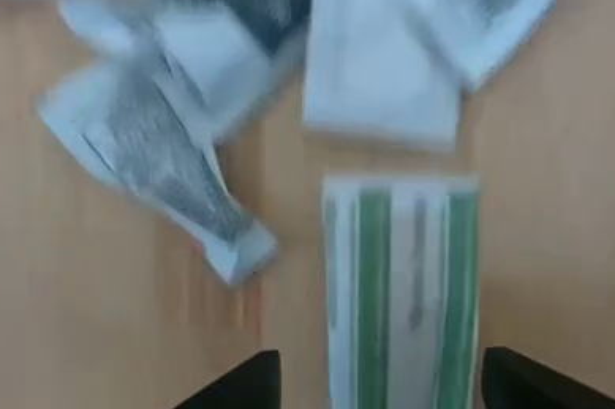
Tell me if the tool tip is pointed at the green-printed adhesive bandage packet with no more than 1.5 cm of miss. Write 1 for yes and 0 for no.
0

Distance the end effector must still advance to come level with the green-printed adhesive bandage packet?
Around 1.9 cm forward.

